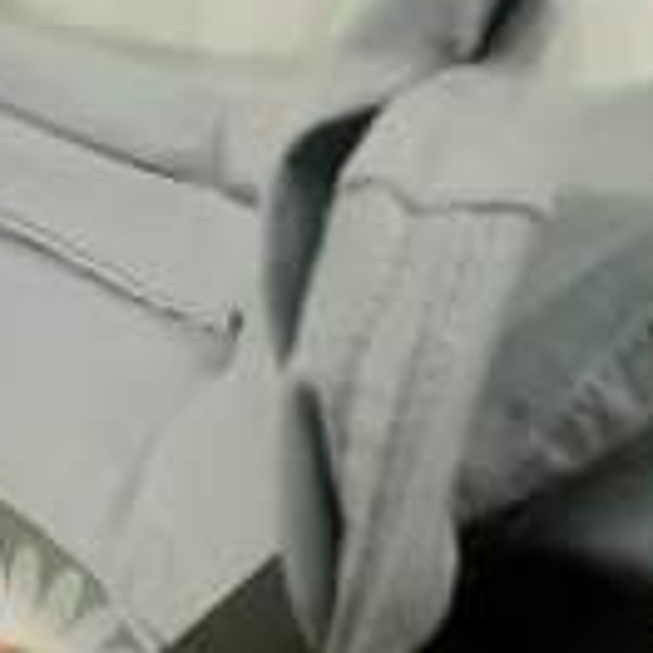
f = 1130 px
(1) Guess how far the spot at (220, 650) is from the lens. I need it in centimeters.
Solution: 13.9 cm
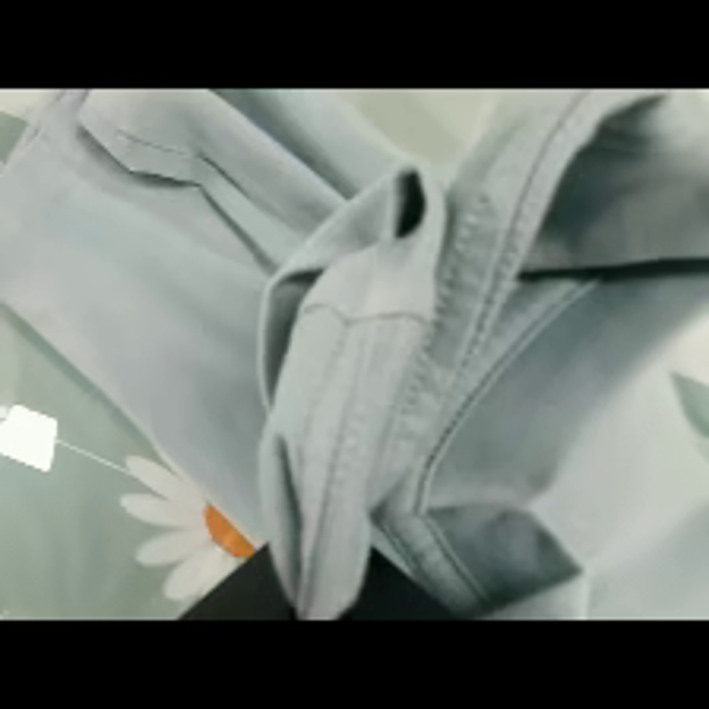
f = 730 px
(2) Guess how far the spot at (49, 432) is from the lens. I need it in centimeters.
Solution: 36.3 cm
